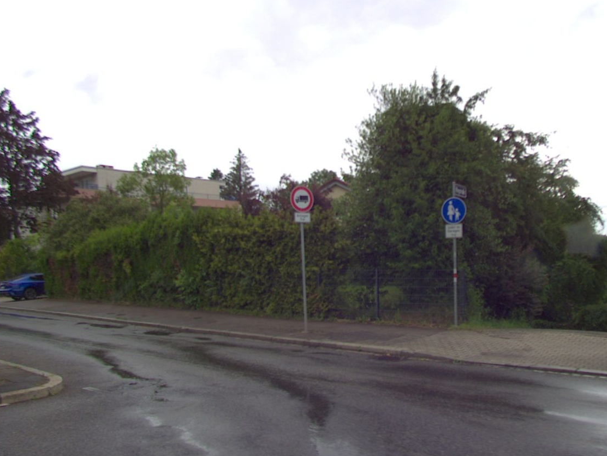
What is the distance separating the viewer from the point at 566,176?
1138 inches

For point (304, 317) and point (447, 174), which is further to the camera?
point (304, 317)

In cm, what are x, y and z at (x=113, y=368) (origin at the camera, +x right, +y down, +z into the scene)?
(-783, 569, 2307)

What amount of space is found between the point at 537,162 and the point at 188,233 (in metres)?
12.9

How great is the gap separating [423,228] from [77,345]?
8.24 m

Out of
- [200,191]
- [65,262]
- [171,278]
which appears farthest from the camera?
[200,191]

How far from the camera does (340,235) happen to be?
1525 cm

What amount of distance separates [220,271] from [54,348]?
265 inches

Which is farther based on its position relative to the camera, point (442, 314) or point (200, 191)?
point (200, 191)

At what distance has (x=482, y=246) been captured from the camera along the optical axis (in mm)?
15592

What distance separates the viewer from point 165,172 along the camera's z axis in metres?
48.6

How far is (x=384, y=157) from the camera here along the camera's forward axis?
14.4 m

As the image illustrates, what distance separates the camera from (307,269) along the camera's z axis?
589 inches

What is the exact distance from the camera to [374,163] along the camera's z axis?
1507 cm

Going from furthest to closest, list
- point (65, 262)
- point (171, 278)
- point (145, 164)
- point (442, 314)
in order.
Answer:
point (145, 164)
point (65, 262)
point (171, 278)
point (442, 314)

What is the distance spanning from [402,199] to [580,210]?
59.4ft

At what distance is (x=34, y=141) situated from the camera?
4444cm

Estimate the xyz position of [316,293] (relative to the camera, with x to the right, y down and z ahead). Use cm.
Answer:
(37, 171, 1462)

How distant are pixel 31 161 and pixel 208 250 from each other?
100ft

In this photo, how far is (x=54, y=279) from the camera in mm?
28559

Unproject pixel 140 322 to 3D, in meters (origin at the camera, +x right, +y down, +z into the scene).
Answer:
(-4.81, 2.75, 16.53)

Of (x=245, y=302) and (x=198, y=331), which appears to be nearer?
(x=198, y=331)

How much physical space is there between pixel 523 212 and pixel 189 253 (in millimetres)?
11661
